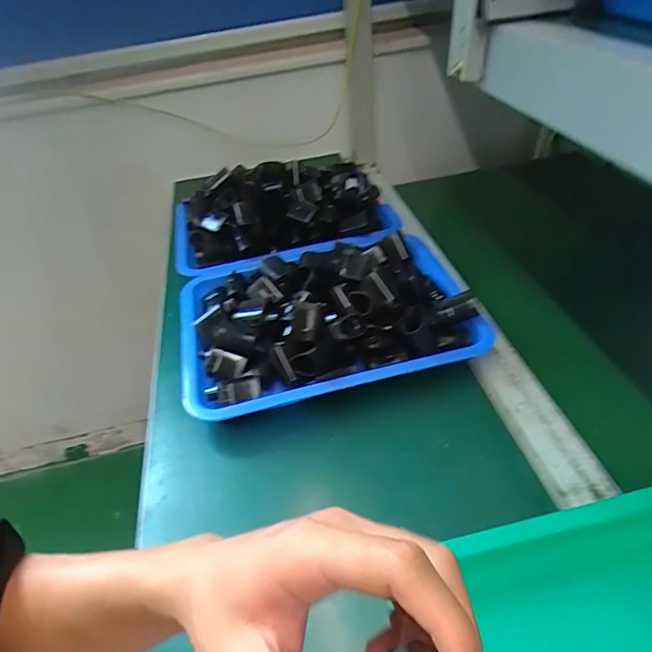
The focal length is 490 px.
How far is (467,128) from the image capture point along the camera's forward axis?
106.3 cm

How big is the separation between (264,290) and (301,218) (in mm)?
167

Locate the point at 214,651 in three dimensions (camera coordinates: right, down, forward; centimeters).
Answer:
(-4.1, 11.9, 18.1)

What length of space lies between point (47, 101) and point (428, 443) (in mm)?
816

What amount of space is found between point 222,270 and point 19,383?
90.7 centimetres

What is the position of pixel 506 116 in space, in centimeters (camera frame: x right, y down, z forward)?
(37.8, -44.0, 103.4)

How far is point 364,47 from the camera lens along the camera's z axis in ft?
2.93

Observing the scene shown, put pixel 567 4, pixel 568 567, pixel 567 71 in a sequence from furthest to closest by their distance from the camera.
1. pixel 567 71
2. pixel 567 4
3. pixel 568 567

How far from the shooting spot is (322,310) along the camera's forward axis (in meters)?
0.54

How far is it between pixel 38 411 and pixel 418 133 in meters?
1.20

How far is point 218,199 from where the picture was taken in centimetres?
75.7

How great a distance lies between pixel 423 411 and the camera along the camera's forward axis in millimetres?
485

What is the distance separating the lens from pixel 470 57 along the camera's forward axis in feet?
1.68

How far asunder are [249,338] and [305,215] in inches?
10.13

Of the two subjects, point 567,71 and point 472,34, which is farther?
point 567,71

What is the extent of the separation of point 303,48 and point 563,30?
1.491 feet

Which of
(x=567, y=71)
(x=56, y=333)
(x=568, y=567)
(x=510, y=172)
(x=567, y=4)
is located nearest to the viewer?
(x=568, y=567)

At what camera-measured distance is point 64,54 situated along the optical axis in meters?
0.77

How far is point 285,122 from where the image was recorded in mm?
1061

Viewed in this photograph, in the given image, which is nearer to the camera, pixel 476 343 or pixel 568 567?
pixel 568 567

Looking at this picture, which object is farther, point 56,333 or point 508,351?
point 56,333

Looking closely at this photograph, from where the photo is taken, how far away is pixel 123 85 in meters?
0.90

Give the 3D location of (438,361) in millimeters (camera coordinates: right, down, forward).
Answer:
(115, 36, 500)
